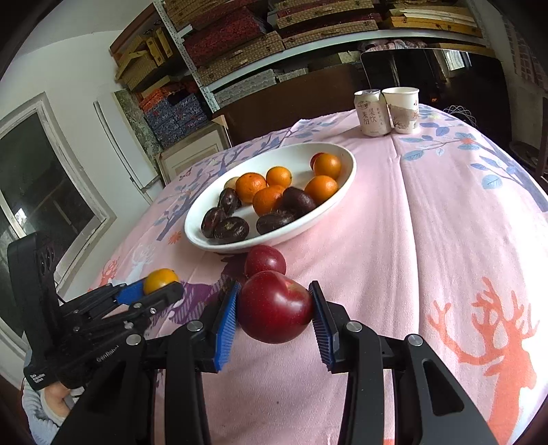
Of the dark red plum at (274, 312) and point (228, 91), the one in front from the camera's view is the dark red plum at (274, 312).
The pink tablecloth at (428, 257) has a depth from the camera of 14.3 centimeters.
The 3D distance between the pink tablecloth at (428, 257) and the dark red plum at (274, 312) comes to 13.9 centimeters.
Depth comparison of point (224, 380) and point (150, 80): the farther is point (150, 80).
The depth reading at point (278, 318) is 9.3 centimeters.
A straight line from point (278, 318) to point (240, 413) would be 9.9 centimeters long.
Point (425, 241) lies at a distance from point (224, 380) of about 20.9 centimeters.
